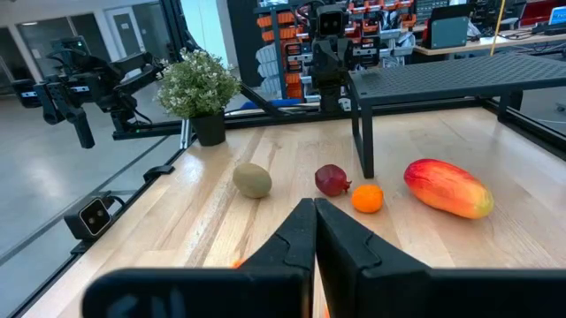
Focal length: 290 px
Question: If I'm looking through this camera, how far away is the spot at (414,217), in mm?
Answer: Roughly 369 millimeters.

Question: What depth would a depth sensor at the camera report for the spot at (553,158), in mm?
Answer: About 445 millimeters.

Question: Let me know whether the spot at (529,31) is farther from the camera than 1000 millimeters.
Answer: Yep

